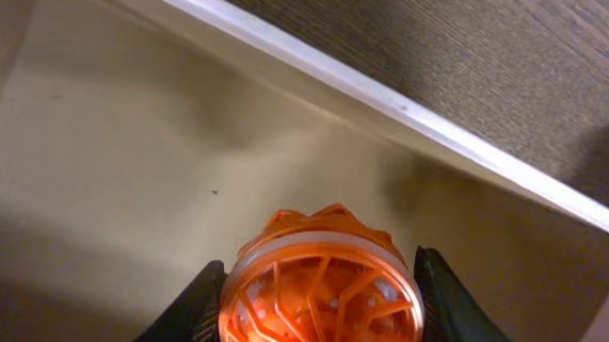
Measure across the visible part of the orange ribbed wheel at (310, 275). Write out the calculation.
Actual size ≈ 4.2 cm
Opposite edges: (229, 275), (411, 275)
Size in pixels = 411 - 229 = 182 px
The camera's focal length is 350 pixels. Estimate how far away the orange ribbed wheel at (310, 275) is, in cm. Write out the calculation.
Depth = focal length · actual size / size in pixels = 350 · 4.2 / 182 = 8.1 cm
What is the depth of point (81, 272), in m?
0.155
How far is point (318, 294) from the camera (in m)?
0.076
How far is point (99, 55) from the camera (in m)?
0.142
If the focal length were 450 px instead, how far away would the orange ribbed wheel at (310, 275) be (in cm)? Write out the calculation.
Depth = focal length · actual size / size in pixels = 450 · 4.2 / 182 = 10.4 cm
